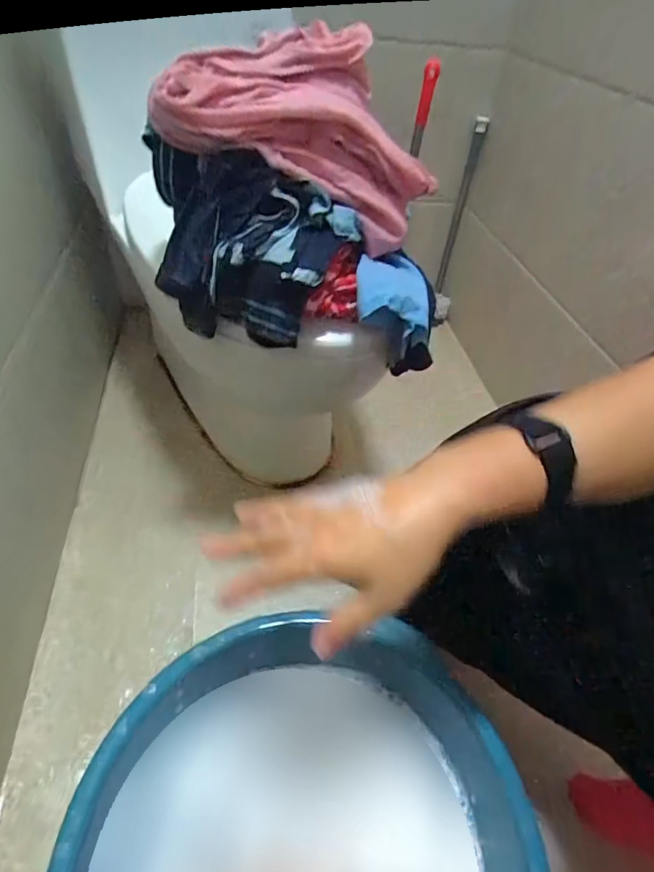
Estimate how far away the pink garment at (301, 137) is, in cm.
48.8
